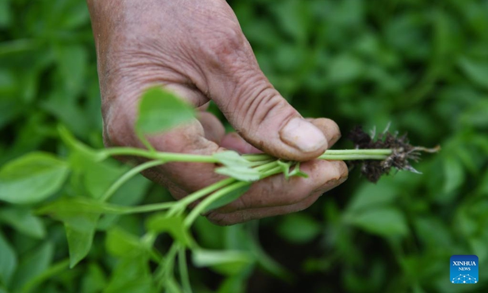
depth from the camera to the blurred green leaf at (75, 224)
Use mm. The range from the camera to the blurred green leaf at (75, 224) is 340 mm.
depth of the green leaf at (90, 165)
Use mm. The range from the camera to the green leaf at (90, 165) is 327 mm.
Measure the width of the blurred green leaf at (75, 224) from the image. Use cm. The estimated width of the blurred green leaf at (75, 224) is 1.6 cm.
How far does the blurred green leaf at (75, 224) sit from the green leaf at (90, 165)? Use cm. A straight line from the green leaf at (90, 165) to the blurred green leaf at (75, 224) would be 3.1 cm long.
